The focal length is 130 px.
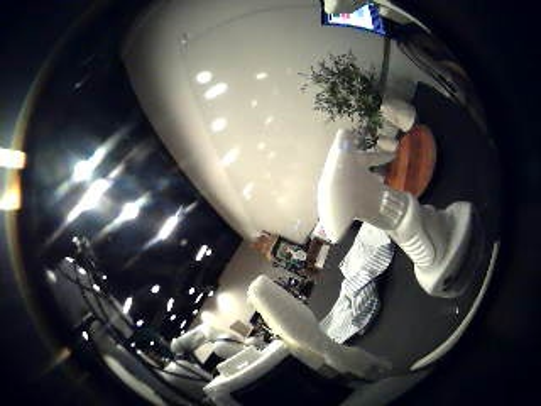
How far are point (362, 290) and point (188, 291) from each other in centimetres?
543.9

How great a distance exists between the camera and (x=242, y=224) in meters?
3.74

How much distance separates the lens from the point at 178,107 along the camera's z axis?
137.4cm

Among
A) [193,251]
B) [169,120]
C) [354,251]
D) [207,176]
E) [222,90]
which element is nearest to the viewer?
[354,251]

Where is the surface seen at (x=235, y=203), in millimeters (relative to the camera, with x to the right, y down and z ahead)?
(-759, 80, 2859)

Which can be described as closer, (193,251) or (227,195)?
(227,195)

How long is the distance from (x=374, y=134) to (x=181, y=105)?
7.223 ft

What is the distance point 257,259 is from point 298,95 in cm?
521.1

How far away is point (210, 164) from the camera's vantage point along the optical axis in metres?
2.13

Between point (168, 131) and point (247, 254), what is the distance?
16.161 ft

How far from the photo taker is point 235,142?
1.12 meters

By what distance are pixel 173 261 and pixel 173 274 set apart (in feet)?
1.67

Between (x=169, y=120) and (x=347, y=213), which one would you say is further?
(x=169, y=120)

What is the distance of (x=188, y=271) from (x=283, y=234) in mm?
3592

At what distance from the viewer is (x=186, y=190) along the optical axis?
3138mm

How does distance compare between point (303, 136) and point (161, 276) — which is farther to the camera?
point (161, 276)

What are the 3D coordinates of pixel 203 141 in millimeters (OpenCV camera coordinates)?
(-1009, -907, 1741)

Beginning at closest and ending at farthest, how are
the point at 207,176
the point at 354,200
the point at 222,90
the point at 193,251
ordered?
the point at 354,200 → the point at 222,90 → the point at 207,176 → the point at 193,251

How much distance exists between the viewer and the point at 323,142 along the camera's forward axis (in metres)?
0.76

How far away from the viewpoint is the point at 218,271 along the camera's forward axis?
4.72m

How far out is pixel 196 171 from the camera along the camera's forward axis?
2580 millimetres

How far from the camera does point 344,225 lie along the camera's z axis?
0.08 meters

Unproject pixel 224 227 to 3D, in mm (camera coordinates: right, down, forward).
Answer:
(-1691, 1014, 4595)
